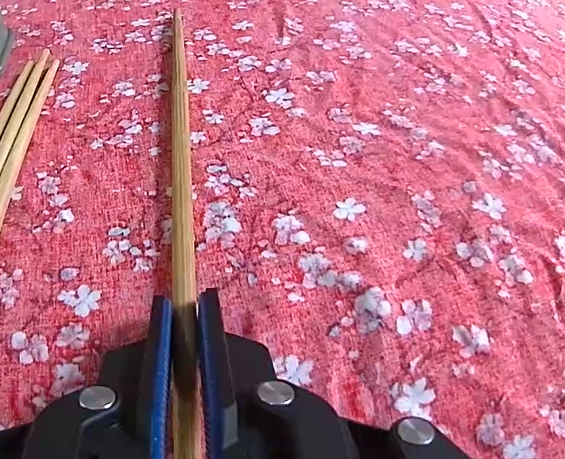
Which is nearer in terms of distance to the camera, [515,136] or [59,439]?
[59,439]

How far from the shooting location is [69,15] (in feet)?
0.774

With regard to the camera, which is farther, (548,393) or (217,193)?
(217,193)

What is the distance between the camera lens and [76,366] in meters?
0.117

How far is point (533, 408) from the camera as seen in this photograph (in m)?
0.114

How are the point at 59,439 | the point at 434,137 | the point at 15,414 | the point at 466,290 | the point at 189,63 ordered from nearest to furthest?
1. the point at 59,439
2. the point at 15,414
3. the point at 466,290
4. the point at 434,137
5. the point at 189,63

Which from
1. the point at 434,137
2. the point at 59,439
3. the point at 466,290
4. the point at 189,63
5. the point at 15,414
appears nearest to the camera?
the point at 59,439

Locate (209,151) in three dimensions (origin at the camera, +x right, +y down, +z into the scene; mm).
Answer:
(-27, -30, 169)

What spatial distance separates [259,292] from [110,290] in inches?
1.81

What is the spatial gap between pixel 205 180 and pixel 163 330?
0.236 ft

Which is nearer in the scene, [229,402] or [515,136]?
[229,402]

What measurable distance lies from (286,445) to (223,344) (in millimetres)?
32

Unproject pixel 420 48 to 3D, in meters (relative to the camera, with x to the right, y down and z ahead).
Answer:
(0.077, -0.093, 0.220)

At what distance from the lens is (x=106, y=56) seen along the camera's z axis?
20.8cm

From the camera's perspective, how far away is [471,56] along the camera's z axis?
0.722ft

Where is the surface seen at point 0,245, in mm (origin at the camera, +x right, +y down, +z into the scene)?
(-100, 7, 140)

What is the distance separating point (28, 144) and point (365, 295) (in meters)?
0.147

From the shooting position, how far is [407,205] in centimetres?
15.6

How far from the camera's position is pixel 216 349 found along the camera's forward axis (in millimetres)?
96

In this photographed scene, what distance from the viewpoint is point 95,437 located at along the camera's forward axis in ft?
0.227

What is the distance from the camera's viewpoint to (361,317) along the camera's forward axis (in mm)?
131

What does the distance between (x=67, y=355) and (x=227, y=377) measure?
0.061m

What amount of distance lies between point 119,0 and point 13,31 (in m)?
0.072
